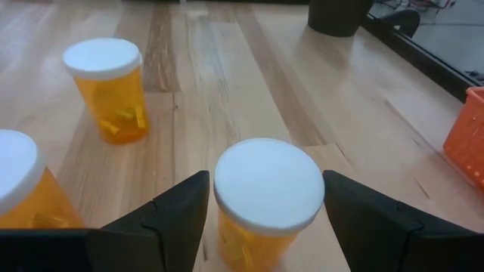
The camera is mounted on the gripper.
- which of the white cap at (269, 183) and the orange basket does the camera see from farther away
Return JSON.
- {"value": "orange basket"}
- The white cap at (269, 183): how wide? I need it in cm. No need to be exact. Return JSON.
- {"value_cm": 4}
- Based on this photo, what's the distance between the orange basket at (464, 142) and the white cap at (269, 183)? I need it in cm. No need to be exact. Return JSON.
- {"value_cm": 19}
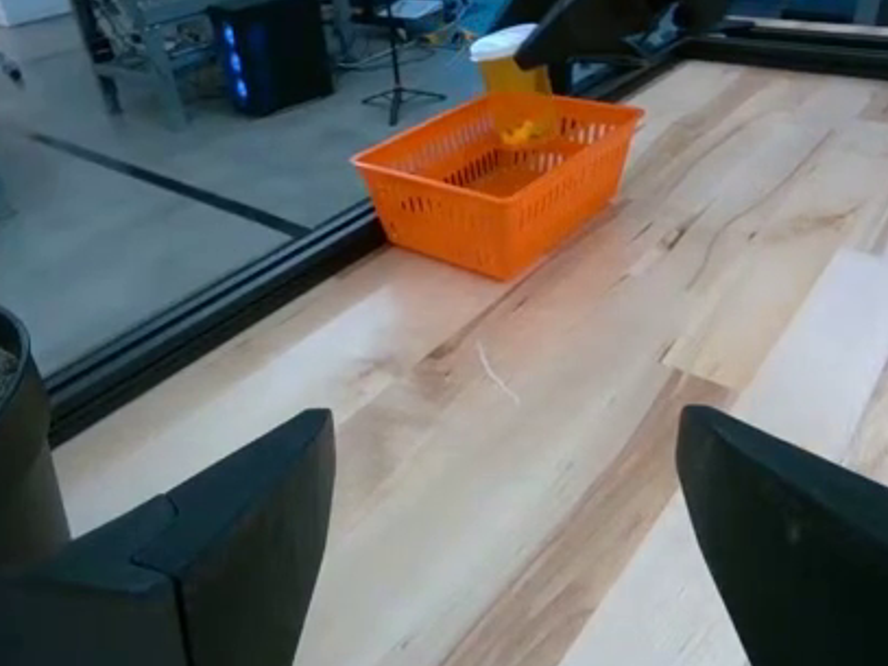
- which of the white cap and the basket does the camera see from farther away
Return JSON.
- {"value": "white cap"}
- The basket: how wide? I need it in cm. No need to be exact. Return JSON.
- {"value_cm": 17}
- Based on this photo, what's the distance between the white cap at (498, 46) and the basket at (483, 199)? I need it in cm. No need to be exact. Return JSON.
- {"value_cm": 11}
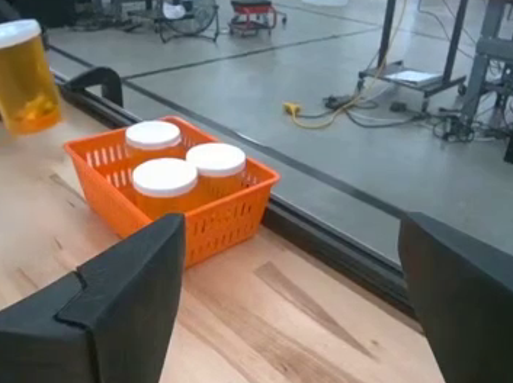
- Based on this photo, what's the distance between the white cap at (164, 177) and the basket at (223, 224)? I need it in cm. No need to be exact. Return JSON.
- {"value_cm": 5}
